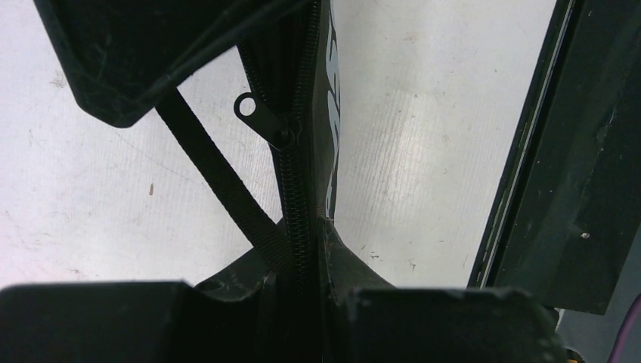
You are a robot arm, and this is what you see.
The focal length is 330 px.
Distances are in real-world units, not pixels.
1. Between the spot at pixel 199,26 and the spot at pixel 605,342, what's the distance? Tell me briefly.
I'd say 51.5 centimetres.
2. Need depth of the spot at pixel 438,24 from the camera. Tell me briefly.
The spot at pixel 438,24 sits about 30.2 centimetres away.
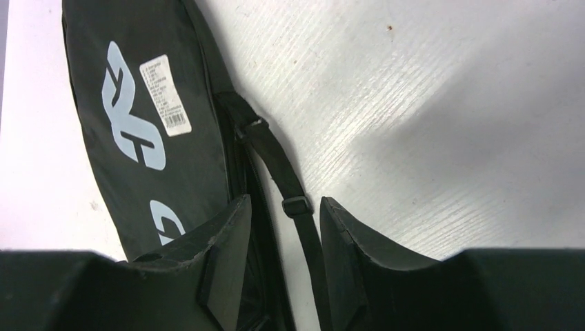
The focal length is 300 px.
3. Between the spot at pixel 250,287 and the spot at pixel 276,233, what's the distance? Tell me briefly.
I'd say 5.2 centimetres.
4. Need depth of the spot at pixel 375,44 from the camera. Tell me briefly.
The spot at pixel 375,44 sits about 17.5 centimetres away.
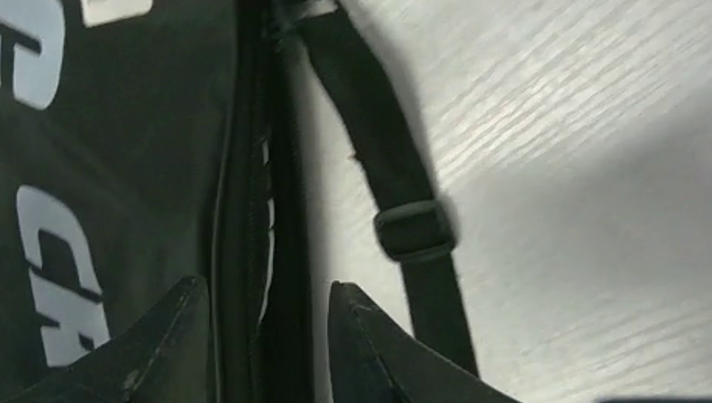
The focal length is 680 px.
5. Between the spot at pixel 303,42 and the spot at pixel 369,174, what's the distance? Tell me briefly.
I'd say 4.6 centimetres.
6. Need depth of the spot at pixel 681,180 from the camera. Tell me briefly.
The spot at pixel 681,180 sits about 17.4 centimetres away.
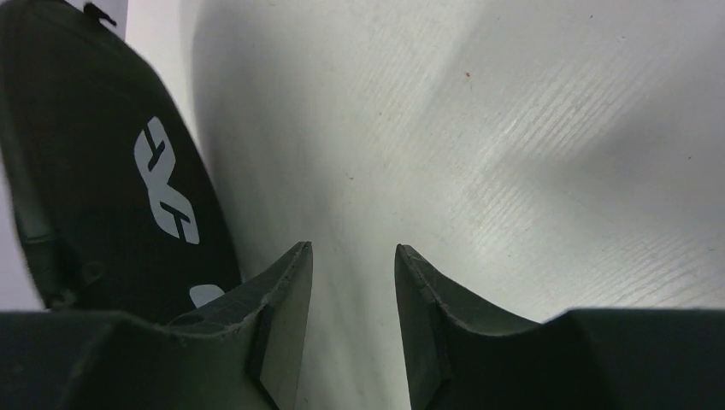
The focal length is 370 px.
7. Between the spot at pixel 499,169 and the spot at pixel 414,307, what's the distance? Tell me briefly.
I'd say 13.2 centimetres.
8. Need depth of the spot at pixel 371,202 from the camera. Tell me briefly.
The spot at pixel 371,202 sits about 26.9 centimetres away.
